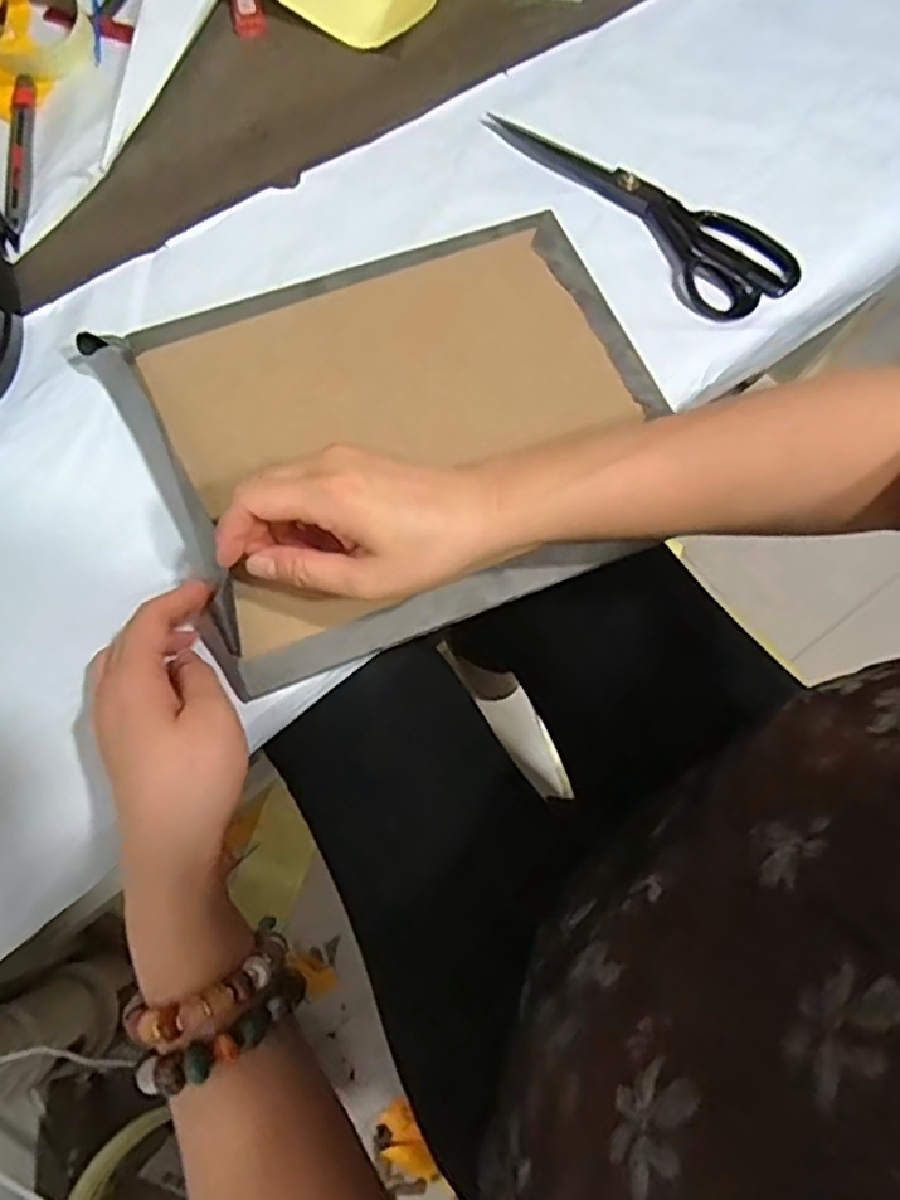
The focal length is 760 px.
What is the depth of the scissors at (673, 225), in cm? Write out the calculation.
Edge pixels: (485, 124), (800, 282)
Real size parallel to the image plane ~ 25.3 cm
Apparent size = sqrt((800 - 485)**2 + (282 - 124)**2) = 352 px
Distance = focal length * real size / apparent size = 760 * 25.3 / 352 = 54.6 cm
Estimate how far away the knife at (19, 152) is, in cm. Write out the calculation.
Edge pixels: (25, 76), (15, 247)
Real size parallel to the image plane ~ 12.2 cm
Apparent size = sqrt((25 - 15)**2 + (247 - 76)**2) = 171 px
Distance = focal length * real size / apparent size = 760 * 12.2 / 171 = 54.2 cm
